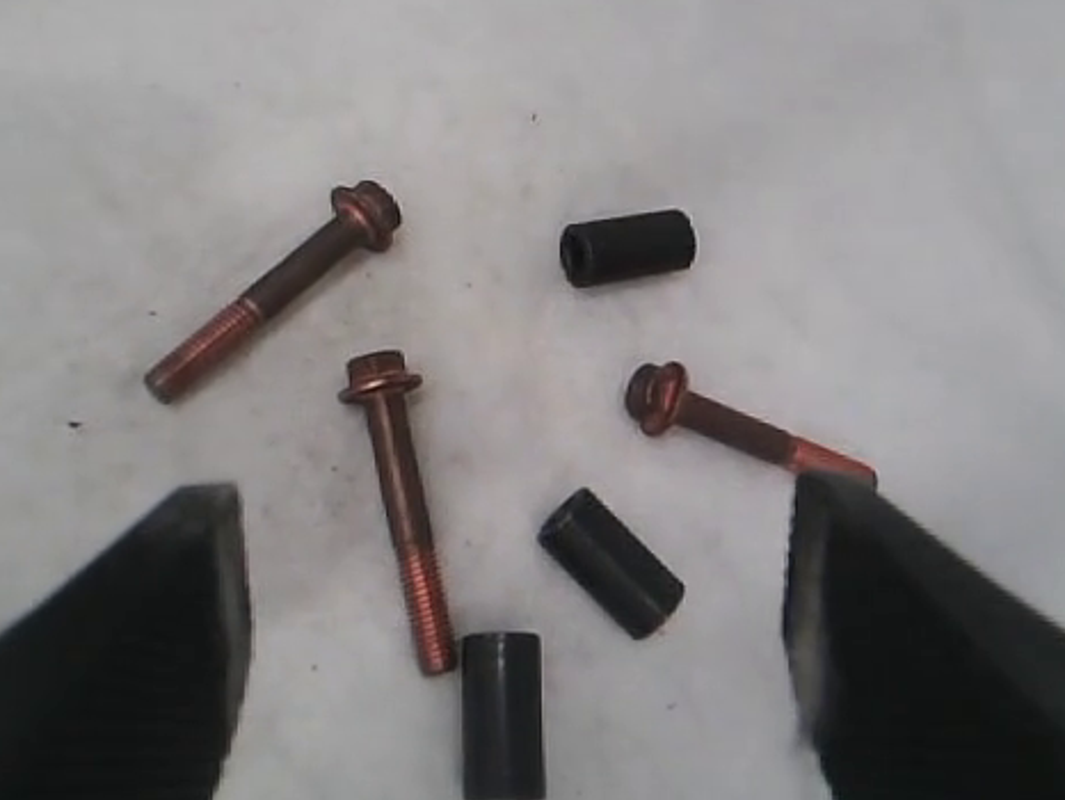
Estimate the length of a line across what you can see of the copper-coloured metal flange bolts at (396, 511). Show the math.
Actual span ≈ 6.5 cm
Endpoints: (377, 353), (412, 637)
Span in pixels = √((412 − 377)² + (637 − 353)²) = 286 px
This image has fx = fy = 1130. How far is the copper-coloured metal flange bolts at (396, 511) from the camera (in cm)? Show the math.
Depth = focal length × actual span / span in pixels = 1130 × 6.5 / 286 = 25.7 cm
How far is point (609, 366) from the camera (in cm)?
30.2
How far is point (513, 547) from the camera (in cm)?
27.4
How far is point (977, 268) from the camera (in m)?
0.358
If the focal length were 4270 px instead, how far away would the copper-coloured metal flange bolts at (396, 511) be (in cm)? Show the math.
Depth = focal length × actual span / span in pixels = 4270 × 6.5 / 286 = 97.0 cm
